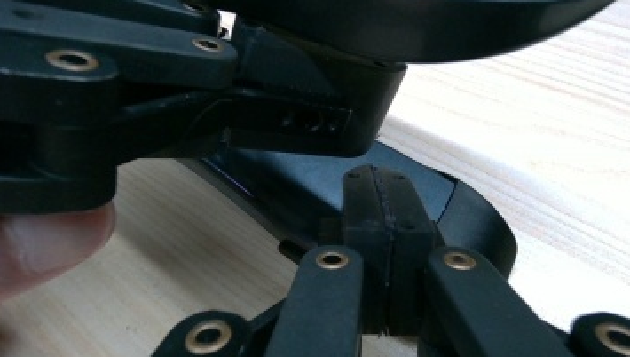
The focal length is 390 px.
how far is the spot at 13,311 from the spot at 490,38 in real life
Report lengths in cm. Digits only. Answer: 14.5
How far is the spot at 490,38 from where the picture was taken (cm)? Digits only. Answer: 6.4
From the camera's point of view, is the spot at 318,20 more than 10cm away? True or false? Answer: False.
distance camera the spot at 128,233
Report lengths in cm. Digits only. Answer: 13.3
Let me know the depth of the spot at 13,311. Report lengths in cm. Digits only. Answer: 11.8
